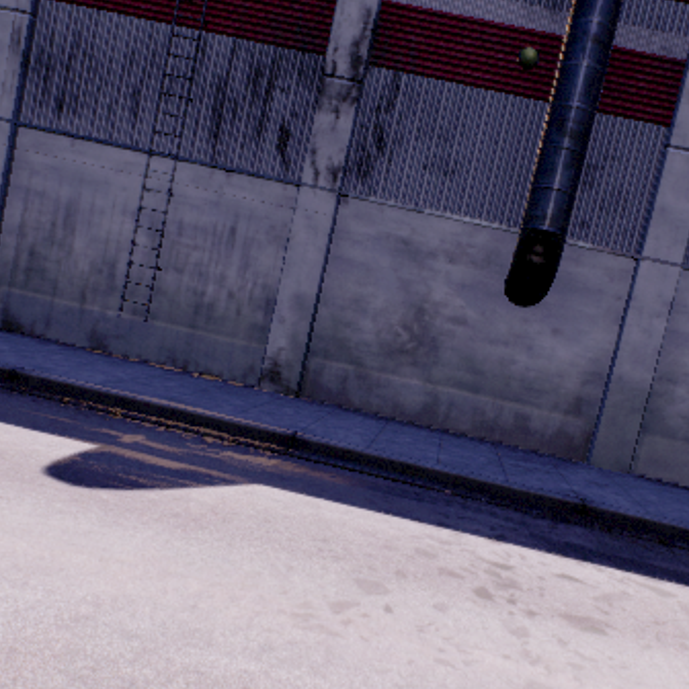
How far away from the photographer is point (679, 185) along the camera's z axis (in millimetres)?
14254

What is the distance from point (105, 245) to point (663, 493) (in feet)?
46.1

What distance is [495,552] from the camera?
7.85m

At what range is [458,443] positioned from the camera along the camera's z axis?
45.5ft

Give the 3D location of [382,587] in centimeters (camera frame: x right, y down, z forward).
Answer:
(38, 235, 617)

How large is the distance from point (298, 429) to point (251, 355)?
15.5 feet

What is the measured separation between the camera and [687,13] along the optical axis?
14.4m

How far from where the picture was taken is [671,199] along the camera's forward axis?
46.9ft

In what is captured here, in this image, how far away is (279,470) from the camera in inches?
385

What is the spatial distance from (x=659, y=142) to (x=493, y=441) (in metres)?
7.82

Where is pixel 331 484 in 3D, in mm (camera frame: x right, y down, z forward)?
(-156, 2076, 9539)

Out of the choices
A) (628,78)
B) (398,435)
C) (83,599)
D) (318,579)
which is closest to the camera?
(83,599)

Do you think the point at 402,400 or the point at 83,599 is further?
the point at 402,400

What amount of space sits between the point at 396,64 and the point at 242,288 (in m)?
6.31

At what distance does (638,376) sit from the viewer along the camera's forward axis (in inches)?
568

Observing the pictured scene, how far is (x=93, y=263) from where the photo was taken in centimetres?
1682

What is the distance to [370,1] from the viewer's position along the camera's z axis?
1540 cm

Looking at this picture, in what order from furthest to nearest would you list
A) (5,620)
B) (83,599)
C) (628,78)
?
(628,78)
(83,599)
(5,620)

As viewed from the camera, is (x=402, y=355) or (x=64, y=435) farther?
(x=402, y=355)

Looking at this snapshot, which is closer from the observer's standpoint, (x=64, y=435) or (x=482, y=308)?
(x=64, y=435)

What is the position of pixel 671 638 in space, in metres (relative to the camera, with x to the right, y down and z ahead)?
(3.32, 2.98, 6.16)

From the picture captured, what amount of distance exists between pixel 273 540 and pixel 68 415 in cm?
523

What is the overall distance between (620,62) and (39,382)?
45.0 feet
